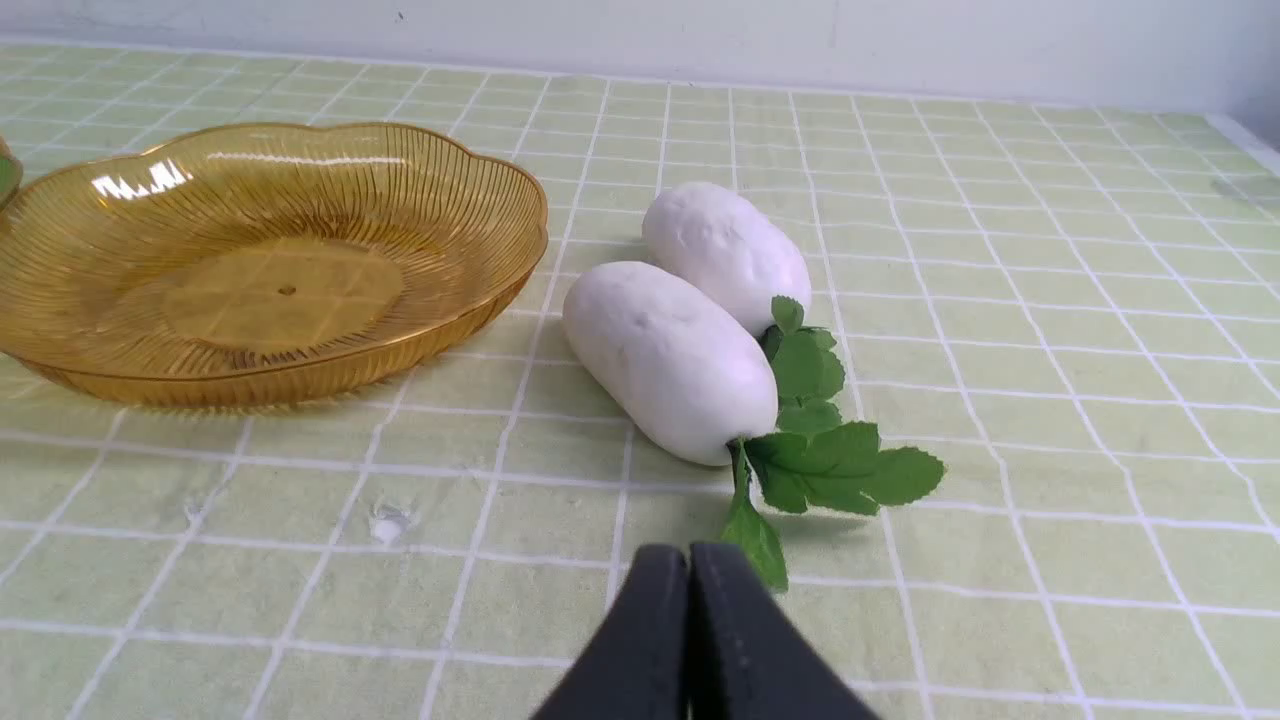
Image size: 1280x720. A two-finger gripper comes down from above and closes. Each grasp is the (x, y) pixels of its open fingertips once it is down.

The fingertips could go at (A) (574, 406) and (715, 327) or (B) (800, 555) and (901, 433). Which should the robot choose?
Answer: A

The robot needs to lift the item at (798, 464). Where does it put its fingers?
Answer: [[590, 407], [796, 402]]

